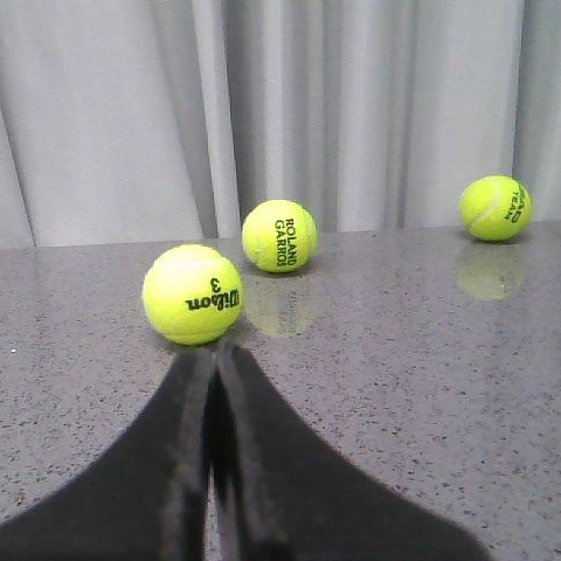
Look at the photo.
Q: Does the tennis ball near (x=192, y=292) surpass 0.1 meters in width? Yes or no?
A: no
Q: How far into the scene is the tennis ball near (x=192, y=292), counting from the camera?
A: 0.366 meters
